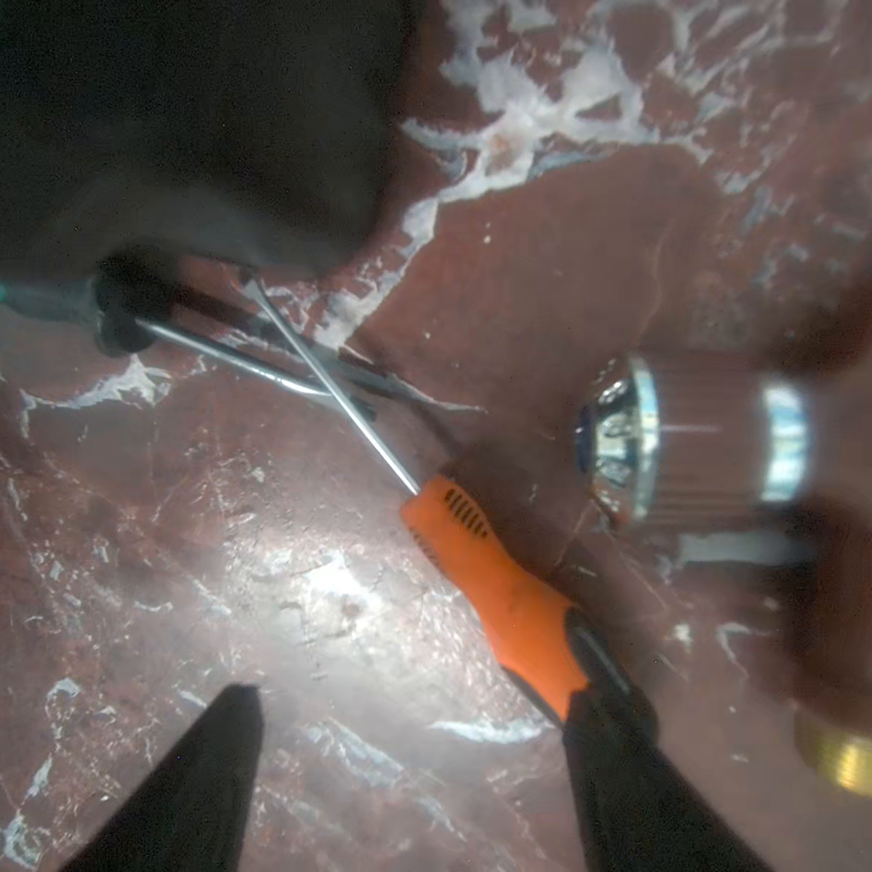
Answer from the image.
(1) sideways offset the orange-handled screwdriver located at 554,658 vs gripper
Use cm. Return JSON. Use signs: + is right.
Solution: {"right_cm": 3.1}
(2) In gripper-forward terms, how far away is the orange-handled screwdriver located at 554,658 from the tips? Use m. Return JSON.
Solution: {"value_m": 0.013}
